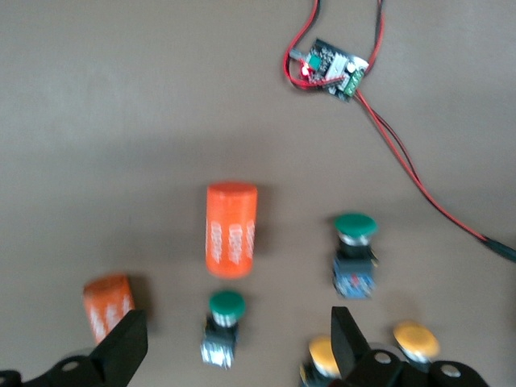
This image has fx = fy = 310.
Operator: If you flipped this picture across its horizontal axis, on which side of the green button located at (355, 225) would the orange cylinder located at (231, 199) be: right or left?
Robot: left
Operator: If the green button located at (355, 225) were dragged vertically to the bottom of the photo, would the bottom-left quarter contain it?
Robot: no
